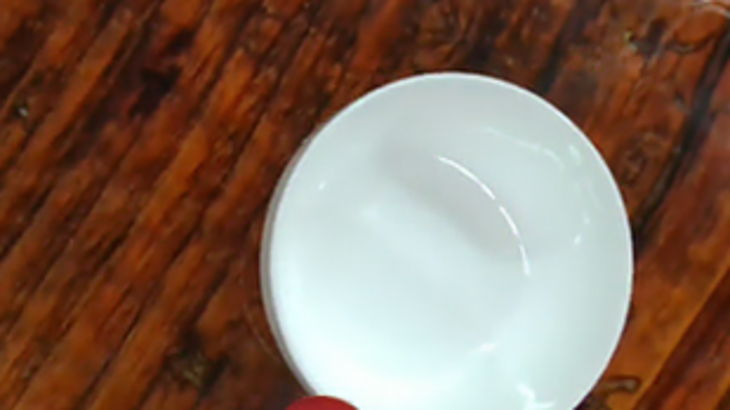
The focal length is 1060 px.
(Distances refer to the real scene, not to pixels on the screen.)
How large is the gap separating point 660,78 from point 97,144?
11.00 inches

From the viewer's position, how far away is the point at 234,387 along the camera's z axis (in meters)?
0.468

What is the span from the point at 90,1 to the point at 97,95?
0.040m

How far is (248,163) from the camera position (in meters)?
0.474

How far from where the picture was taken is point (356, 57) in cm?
49.2

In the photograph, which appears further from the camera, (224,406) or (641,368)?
(641,368)

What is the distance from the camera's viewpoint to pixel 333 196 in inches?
18.01

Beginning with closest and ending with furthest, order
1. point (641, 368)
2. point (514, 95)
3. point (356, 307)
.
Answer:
point (514, 95) < point (356, 307) < point (641, 368)

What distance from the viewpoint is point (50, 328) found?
443 mm

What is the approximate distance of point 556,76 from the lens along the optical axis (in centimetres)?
52.4

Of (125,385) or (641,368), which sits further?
(641,368)

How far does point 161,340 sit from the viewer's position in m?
0.458

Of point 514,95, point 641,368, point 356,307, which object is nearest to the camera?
point 514,95

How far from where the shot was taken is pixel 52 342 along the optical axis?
443 millimetres

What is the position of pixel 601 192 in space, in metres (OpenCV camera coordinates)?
(0.100, -0.005, 0.454)

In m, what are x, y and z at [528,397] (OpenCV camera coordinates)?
(0.069, 0.081, 0.450)

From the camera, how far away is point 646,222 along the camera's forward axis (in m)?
0.537

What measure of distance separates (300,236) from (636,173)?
0.191 m

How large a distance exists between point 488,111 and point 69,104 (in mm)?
177

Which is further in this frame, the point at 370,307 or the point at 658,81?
the point at 658,81

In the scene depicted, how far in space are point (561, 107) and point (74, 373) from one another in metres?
0.261

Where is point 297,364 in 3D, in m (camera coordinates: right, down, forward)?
(-0.026, 0.061, 0.403)

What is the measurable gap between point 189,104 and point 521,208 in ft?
0.507
